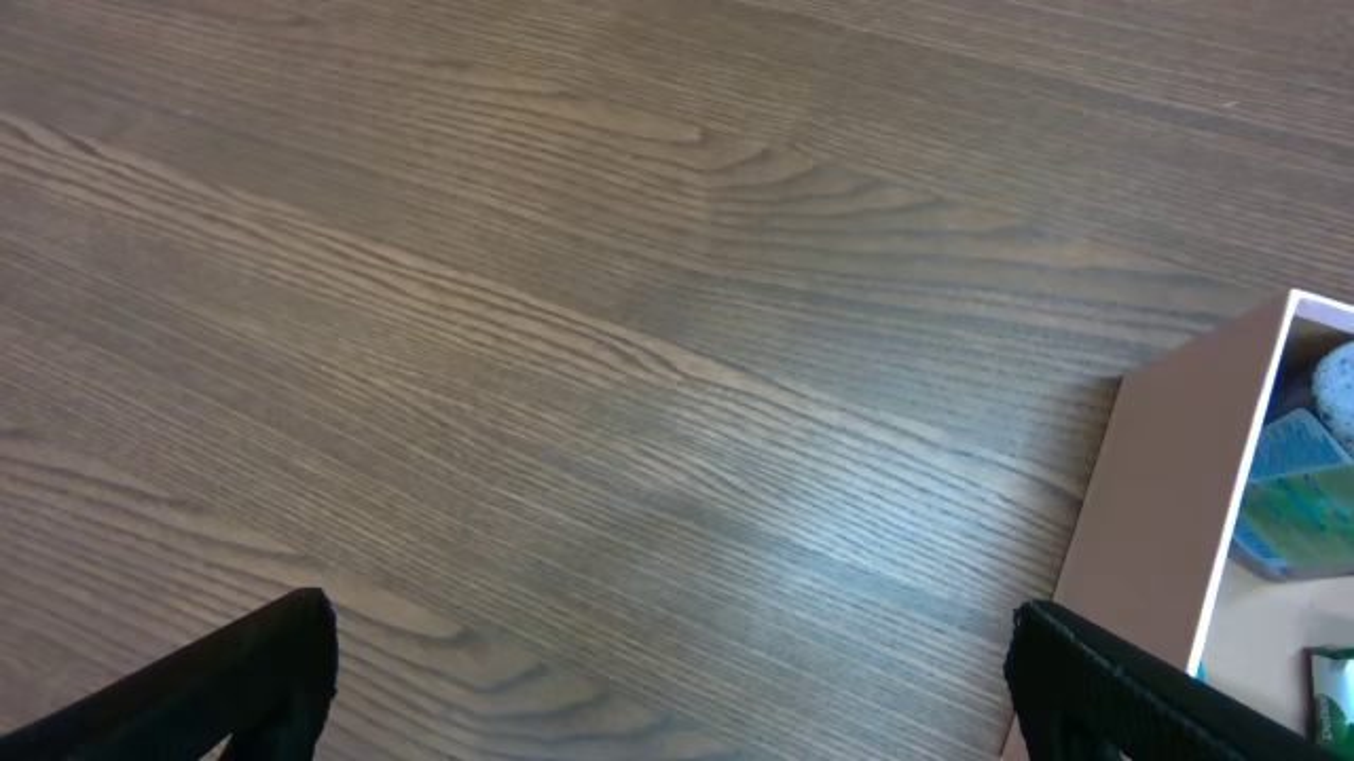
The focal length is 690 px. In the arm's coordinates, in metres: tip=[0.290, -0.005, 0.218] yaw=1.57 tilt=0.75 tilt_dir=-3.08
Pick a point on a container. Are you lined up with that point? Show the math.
Container: pixel (1179, 504)
Spot straight below the gripper: (706, 599)
Gap right in the picture ≈ 0.166 m
Gap up in the picture ≈ 0.034 m
Picture right, in the arm's axes = (cos(yaw), sin(yaw)) = (cos(1.57), sin(1.57)) = (0.001, 1.000)
Picture up, in the arm's axes = (-sin(yaw), cos(yaw)) = (-1.000, 0.001)
Move = gap right · picture right + gap up · picture up = 0.166 · (0.001, 1.000) + 0.034 · (-1.000, 0.001) = (-0.034, 0.166) m
Goal = tip + move = (0.290, -0.005) + (-0.034, 0.166) = (0.256, 0.161) m
Distance to move = √((-0.034)² + 0.166²) = 0.169 m
Lined up (within 0.02 m)? 0.169 ≥ 0.02, so no
